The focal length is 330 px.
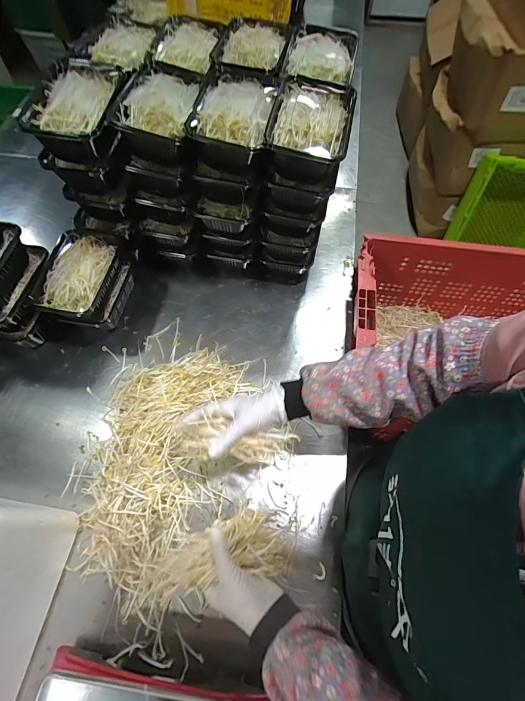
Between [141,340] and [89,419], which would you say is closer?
[89,419]

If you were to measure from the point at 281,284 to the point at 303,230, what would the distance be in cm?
14.0

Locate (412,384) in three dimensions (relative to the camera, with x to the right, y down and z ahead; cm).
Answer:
(18.7, 4.3, 41.4)

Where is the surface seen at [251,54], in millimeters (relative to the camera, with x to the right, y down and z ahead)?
(-19, -499, 561)

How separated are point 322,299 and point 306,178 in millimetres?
273

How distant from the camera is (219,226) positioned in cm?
62.9

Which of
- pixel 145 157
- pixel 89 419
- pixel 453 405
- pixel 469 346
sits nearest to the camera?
pixel 453 405

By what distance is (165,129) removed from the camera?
50.2 cm

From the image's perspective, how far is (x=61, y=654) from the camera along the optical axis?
420 millimetres

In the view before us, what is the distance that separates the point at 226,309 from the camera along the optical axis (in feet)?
2.380

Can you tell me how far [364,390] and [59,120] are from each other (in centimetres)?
59.3

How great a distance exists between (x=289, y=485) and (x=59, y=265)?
1.884 feet

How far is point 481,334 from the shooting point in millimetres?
342

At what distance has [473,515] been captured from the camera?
0.235 m

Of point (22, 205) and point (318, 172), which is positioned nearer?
point (318, 172)

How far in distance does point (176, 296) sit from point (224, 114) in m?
0.367

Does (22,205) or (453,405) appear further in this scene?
(22,205)

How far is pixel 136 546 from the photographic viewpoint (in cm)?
51.2

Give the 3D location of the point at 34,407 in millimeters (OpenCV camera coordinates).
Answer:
(-429, 107, 626)

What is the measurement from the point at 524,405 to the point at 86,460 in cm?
61.8

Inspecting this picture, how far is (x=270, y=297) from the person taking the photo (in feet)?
2.399

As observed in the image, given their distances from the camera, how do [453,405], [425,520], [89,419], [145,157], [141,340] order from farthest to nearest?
[141,340] > [89,419] > [145,157] > [453,405] > [425,520]

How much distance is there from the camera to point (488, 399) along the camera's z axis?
263 mm
